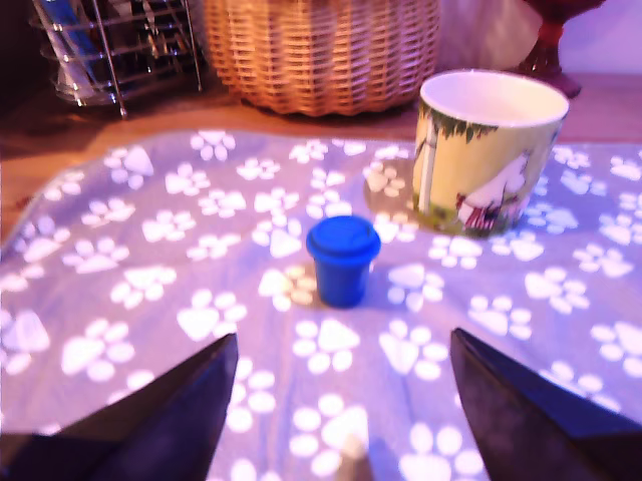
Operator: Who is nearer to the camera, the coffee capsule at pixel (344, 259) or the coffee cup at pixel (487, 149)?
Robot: the coffee capsule
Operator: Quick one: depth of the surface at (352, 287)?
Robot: 222 millimetres
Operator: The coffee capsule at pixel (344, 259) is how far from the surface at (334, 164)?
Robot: 157 millimetres
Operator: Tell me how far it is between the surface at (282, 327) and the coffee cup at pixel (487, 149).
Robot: 142 millimetres
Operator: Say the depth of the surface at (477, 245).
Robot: 276 millimetres
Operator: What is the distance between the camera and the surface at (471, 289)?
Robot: 245 millimetres
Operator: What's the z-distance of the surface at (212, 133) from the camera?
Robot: 355 millimetres
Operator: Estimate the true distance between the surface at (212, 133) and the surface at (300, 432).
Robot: 251 millimetres
